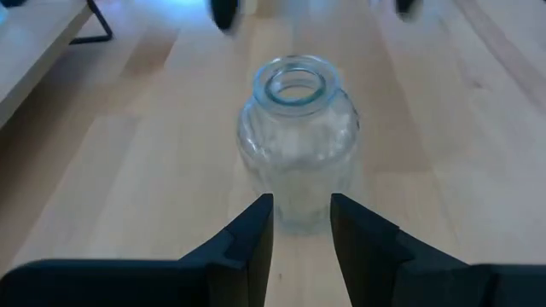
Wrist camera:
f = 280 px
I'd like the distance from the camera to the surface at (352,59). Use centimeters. 27.3
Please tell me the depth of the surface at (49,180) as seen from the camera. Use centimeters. 21.7
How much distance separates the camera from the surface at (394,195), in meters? 0.183
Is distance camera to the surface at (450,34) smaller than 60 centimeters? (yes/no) Yes
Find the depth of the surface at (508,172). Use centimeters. 18.5
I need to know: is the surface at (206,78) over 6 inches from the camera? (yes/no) Yes
